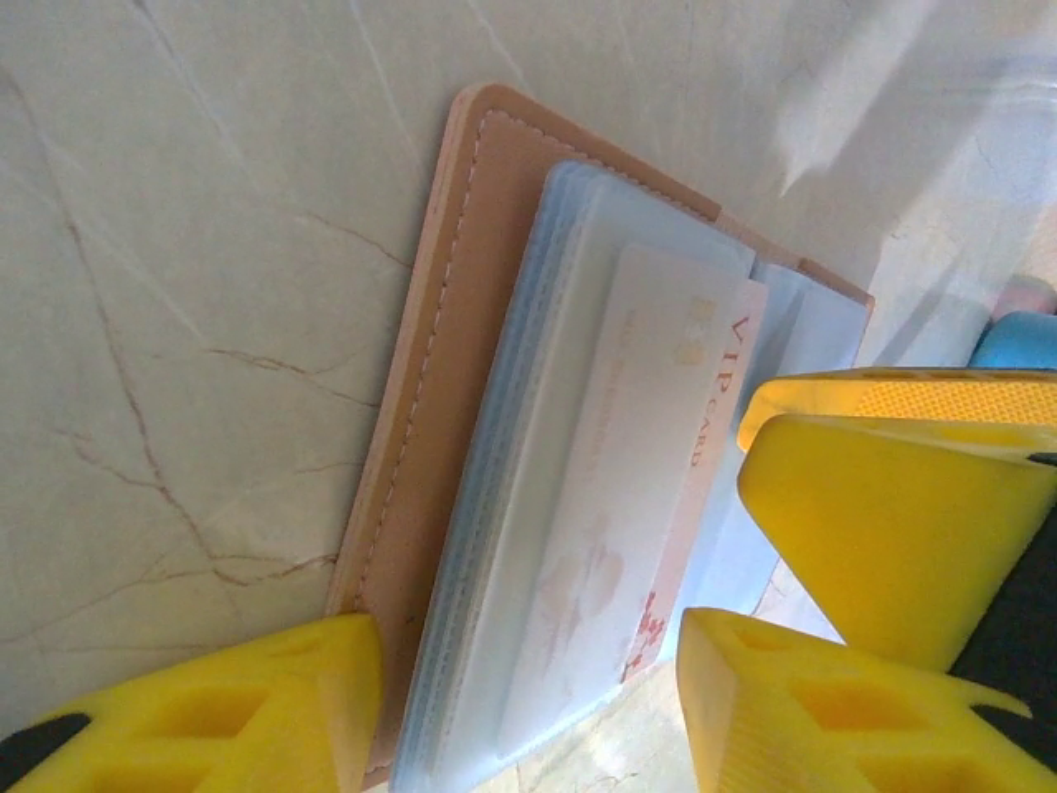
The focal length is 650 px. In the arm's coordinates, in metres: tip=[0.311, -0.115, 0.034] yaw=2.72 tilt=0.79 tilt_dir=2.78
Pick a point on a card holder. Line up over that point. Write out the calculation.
Card holder: pixel (433, 430)
Going straight down, the gripper lands at: (509, 633)
Error right in the picture: about -0.003 m
Error up in the picture: about 0.031 m
Picture right, in the arm's axes = (cos(yaw), sin(yaw)) = (cos(2.72), sin(2.72)) = (-0.912, 0.409)
Picture up, in the arm's axes = (-sin(yaw), cos(yaw)) = (-0.409, -0.912)
Move = error right * picture right + error up * picture up = -0.003 * (-0.912, 0.409) + 0.031 * (-0.409, -0.912) = (-0.010, -0.029) m
Goal = tip + move = (0.311, -0.115) + (-0.010, -0.029) = (0.301, -0.144) m
Length of the move = sqrt((-0.010)^2 + (-0.029)^2) = 0.031 m
Lined up before the move (within 0.02 m)? 0.031 >= 0.02, so no
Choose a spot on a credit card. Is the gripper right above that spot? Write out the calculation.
Credit card: pixel (636, 498)
Going straight down, the gripper lands at: (509, 633)
Error right in the picture: about 0.031 m
Error up in the picture: about 0.009 m
Picture right, in the arm's axes = (cos(yaw), sin(yaw)) = (cos(2.72), sin(2.72)) = (-0.912, 0.409)
Picture up, in the arm's axes = (-sin(yaw), cos(yaw)) = (-0.409, -0.912)
Move = error right * picture right + error up * picture up = 0.031 * (-0.912, 0.409) + 0.009 * (-0.409, -0.912) = (-0.032, 0.004) m
Goal = tip + move = (0.311, -0.115) + (-0.032, 0.004) = (0.279, -0.111) m
Length of the move = sqrt((-0.032)^2 + 0.004^2) = 0.032 m
Lined up (within 0.02 m)? 0.032 >= 0.02, so no
